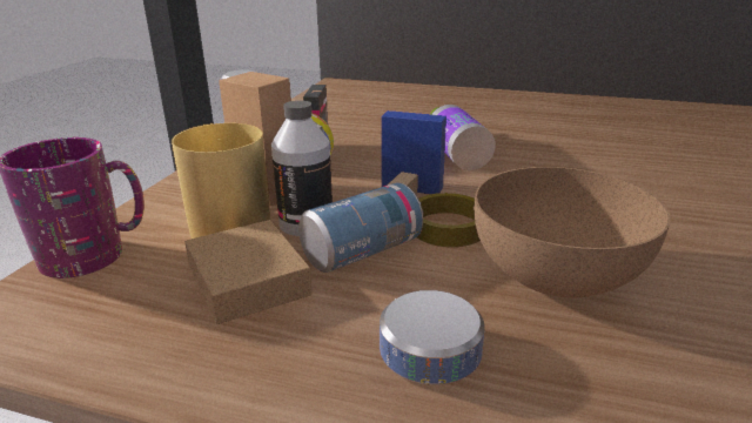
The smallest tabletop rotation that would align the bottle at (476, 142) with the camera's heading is 12°.
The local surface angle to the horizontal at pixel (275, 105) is 90°.
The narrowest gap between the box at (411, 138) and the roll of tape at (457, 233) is 43 millimeters.
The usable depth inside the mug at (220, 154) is 110 millimeters.
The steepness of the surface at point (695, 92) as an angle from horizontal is 90°.
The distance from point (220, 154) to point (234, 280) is 142 millimeters.
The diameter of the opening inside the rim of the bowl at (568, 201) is 170 millimeters.
